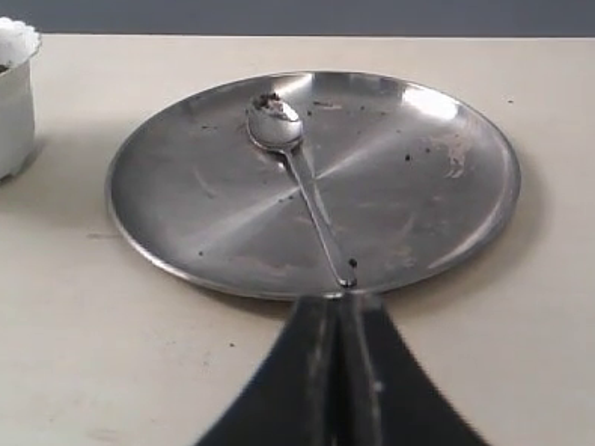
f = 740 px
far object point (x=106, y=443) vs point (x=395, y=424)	point (x=106, y=443)
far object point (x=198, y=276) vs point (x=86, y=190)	point (x=86, y=190)
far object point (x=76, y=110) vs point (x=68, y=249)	point (x=76, y=110)
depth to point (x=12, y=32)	0.501 m
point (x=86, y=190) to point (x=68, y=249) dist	0.060 m
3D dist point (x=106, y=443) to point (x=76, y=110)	0.319 m
